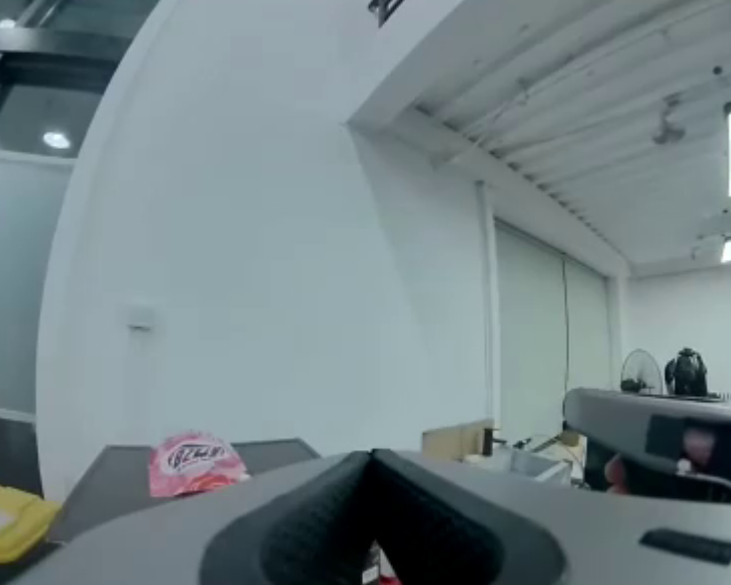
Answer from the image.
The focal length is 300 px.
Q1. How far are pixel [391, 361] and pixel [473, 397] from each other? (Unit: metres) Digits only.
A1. 0.69

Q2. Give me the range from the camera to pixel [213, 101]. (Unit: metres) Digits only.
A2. 1.15

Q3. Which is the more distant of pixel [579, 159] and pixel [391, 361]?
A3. pixel [579, 159]

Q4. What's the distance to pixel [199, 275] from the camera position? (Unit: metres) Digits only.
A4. 1.06

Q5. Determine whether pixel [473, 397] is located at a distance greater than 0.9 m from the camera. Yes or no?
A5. yes

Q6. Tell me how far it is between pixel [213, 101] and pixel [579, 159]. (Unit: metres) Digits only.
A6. 2.47

